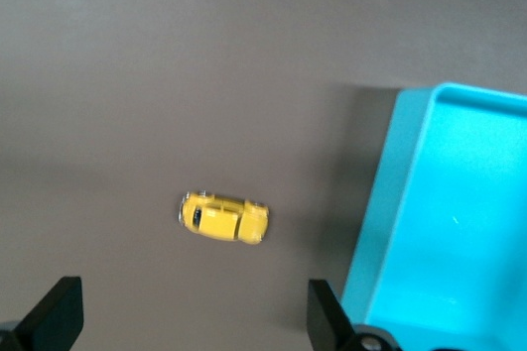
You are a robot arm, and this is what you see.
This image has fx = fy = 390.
| width of the car at [217, 216] in scene | 0.051 m. |
| the teal bin at [445, 270] to the car at [217, 216] straight line | 0.307 m. |
| the car at [217, 216] span | 0.108 m. |
